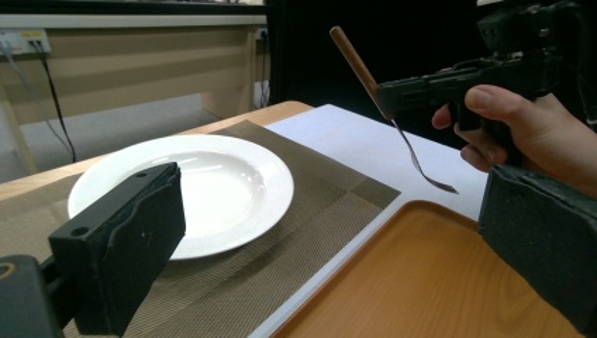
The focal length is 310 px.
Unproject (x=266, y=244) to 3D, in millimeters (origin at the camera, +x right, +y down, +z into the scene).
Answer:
(-31, 73, 299)

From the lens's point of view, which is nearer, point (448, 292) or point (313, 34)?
point (448, 292)

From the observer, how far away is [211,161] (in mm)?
384

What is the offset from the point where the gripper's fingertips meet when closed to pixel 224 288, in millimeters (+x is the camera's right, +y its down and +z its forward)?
(-71, 91, 139)

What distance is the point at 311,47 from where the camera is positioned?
4.721 feet

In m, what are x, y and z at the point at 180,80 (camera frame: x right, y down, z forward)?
(-0.614, -0.461, 1.590)

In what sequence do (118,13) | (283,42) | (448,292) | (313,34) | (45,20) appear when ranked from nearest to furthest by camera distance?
(448,292), (45,20), (118,13), (313,34), (283,42)

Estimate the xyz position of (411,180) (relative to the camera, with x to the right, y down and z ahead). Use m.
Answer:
(0.158, 0.016, 0.427)

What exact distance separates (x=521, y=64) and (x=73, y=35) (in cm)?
147.5

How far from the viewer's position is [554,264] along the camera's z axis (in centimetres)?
6.9

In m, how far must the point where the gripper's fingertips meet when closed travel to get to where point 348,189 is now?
0.286

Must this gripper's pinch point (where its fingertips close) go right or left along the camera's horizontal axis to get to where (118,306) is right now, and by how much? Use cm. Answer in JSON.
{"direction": "left", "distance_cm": 4.7}

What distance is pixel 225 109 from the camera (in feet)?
7.274

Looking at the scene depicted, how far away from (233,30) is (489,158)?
67.91 inches

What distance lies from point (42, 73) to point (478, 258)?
4.893 ft

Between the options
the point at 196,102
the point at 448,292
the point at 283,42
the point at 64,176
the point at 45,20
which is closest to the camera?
the point at 448,292

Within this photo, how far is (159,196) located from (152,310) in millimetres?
197

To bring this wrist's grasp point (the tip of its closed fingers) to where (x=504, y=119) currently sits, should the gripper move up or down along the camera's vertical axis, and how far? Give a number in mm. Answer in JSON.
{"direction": "up", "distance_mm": 46}

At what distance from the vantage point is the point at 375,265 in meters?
0.285

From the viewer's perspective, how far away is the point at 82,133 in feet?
6.326

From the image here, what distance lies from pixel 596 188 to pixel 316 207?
0.247 metres

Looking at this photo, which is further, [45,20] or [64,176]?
[45,20]

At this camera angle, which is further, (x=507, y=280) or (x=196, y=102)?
(x=196, y=102)

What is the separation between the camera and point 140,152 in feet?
1.174

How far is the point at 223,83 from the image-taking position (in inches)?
71.20

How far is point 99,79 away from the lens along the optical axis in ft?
4.247

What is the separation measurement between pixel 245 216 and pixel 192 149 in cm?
13.0
